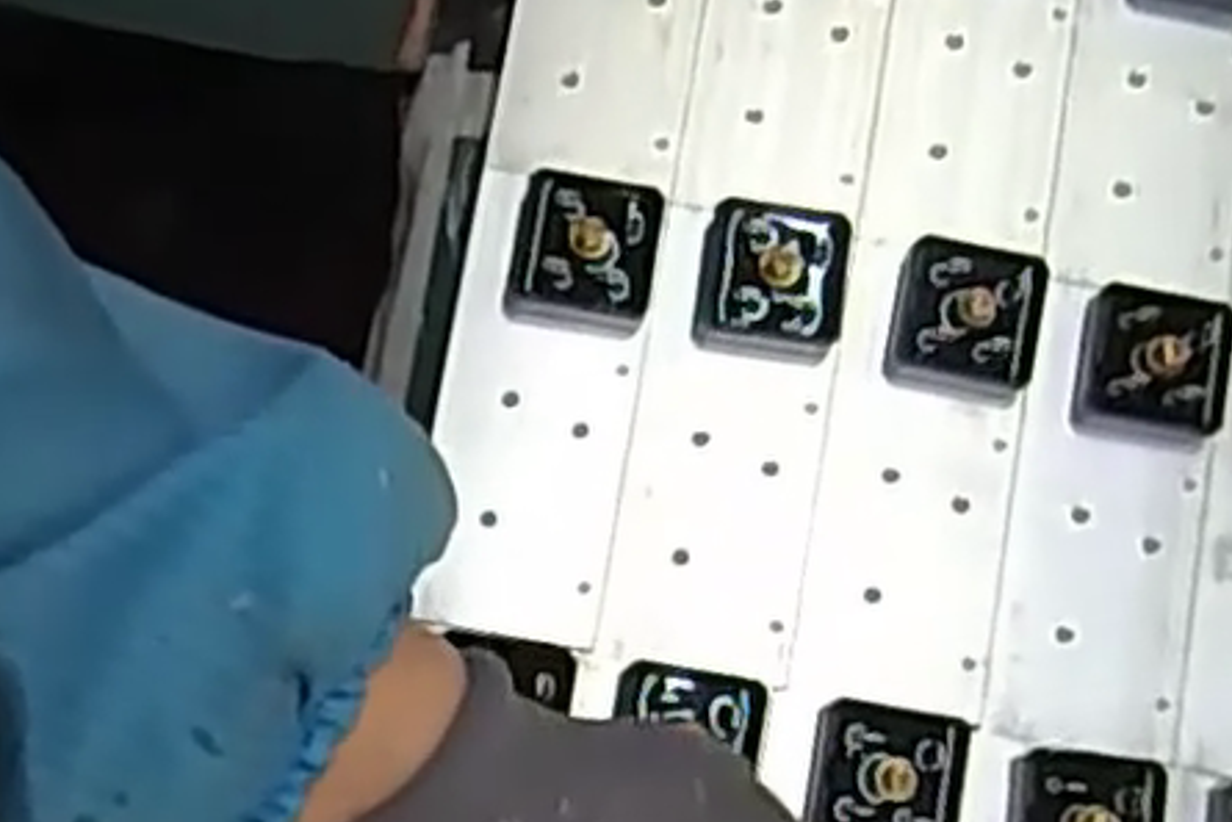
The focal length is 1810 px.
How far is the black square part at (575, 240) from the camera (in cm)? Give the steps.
Opposite edges: (596, 177), (573, 323)
Real size ~ 3.8 cm
Apparent size = sqrt((596 - 573)**2 + (323 - 177)**2) = 148 px
Distance from the camera = focal length * real size / apparent size = 1810 * 3.8 / 148 = 46.5 cm
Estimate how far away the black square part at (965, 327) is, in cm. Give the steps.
Opposite edges: (975, 245), (950, 391)
Real size ~ 3.8 cm
Apparent size = sqrt((975 - 950)**2 + (391 - 245)**2) = 148 px
Distance from the camera = focal length * real size / apparent size = 1810 * 3.8 / 148 = 46.5 cm
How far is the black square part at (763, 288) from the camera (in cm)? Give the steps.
Opposite edges: (781, 205), (764, 353)
Real size ~ 3.8 cm
Apparent size = sqrt((781 - 764)**2 + (353 - 205)**2) = 149 px
Distance from the camera = focal length * real size / apparent size = 1810 * 3.8 / 149 = 46.2 cm
